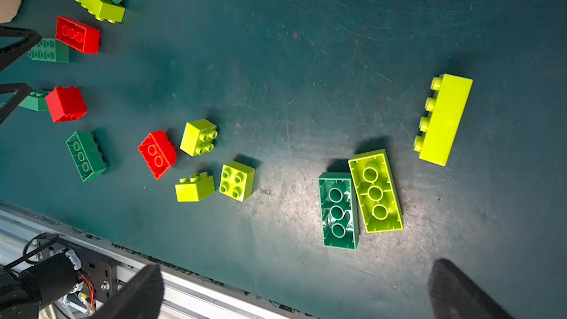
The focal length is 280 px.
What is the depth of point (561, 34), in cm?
20.3
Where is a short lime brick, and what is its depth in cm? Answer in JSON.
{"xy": [236, 186], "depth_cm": 30.5}
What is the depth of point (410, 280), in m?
0.26
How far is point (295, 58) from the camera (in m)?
0.28
